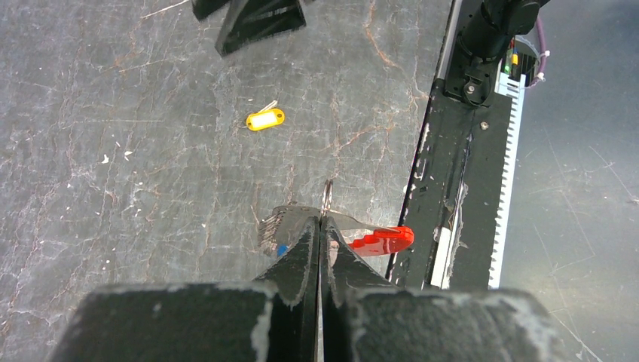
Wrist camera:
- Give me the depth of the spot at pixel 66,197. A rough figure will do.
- About 14 in
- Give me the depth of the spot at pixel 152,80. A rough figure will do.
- About 16 in
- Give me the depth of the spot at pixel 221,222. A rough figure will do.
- About 14 in
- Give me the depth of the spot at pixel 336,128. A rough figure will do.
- About 17 in
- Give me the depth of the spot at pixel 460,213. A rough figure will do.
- About 16 in
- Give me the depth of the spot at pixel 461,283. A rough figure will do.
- About 15 in
